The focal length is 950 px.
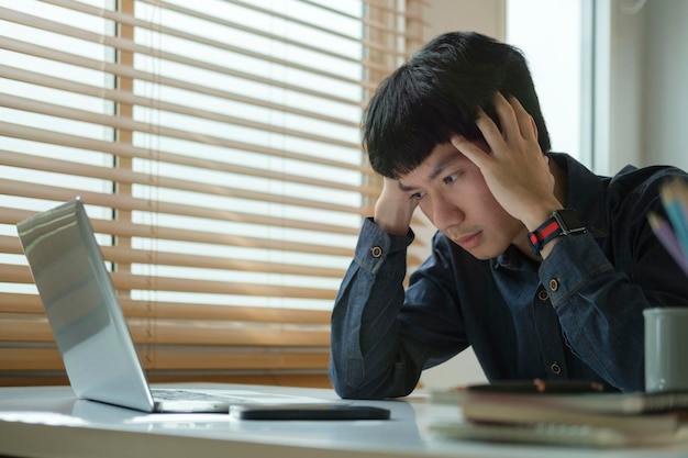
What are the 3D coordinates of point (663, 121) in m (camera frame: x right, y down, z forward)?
(1.11, -0.37, 3.28)

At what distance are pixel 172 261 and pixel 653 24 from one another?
2192 millimetres

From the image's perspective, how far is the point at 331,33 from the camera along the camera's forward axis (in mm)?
2168

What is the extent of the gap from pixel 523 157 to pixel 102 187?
86 cm

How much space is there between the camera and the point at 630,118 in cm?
328

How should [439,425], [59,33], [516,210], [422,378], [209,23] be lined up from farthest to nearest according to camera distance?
1. [422,378]
2. [209,23]
3. [59,33]
4. [516,210]
5. [439,425]

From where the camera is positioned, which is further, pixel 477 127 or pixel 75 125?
pixel 75 125

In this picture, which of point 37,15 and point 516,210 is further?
point 37,15

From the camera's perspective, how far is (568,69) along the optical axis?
3.19m

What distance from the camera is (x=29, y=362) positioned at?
1.58m

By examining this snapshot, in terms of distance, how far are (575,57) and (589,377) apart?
6.71 ft

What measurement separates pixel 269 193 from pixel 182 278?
28 cm

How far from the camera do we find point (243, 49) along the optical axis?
6.44 feet

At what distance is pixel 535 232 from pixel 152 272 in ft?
2.82

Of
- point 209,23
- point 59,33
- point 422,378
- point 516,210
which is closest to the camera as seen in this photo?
point 516,210

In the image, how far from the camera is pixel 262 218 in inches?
77.5

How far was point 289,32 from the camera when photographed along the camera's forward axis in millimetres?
2150

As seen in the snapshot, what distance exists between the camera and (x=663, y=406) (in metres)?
0.64

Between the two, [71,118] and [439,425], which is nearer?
[439,425]

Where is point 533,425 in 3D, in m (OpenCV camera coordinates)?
(0.12, 0.13, 0.60)

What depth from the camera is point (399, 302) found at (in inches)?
57.9

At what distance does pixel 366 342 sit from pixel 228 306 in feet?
1.75

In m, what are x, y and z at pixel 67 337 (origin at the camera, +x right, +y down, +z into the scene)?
(-0.32, 0.13, 1.11)
